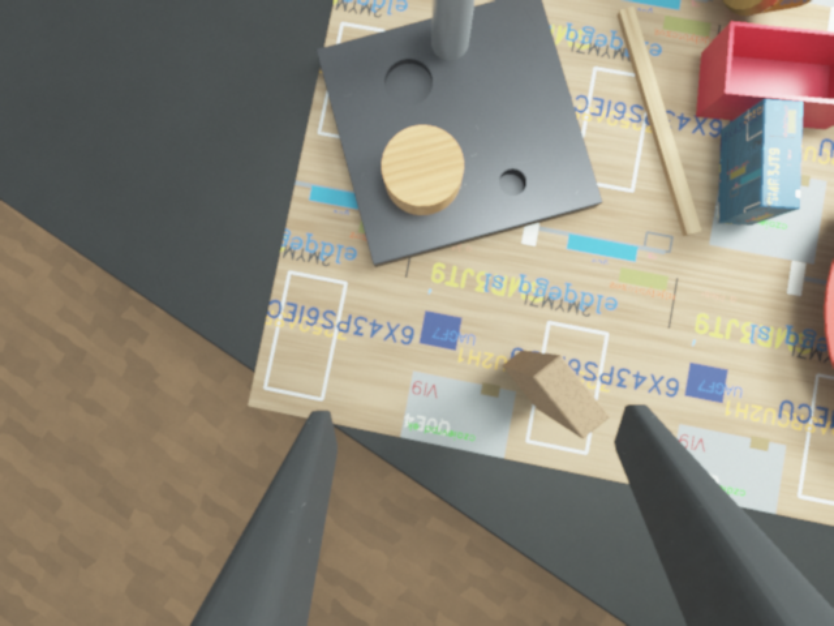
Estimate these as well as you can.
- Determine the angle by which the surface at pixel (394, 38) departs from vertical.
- 90 deg
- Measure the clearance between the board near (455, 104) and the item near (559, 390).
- 76mm
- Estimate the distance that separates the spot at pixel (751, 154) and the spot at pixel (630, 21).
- 117mm
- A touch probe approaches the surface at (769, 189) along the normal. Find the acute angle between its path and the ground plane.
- 89 deg
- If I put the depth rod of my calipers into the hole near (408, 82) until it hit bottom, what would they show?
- 5mm
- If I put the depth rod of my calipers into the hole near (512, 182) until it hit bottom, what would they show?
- 10mm
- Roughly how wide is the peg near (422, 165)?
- 48mm
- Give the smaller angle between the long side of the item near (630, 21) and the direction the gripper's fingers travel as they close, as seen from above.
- 77 deg
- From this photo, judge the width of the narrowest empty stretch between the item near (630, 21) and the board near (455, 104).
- 49mm
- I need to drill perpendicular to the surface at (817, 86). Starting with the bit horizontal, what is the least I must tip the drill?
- 90 deg
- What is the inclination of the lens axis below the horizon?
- 87 deg
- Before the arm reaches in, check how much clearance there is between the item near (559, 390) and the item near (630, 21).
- 128mm
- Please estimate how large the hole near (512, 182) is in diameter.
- 17mm
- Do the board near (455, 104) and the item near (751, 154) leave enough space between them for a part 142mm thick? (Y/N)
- N
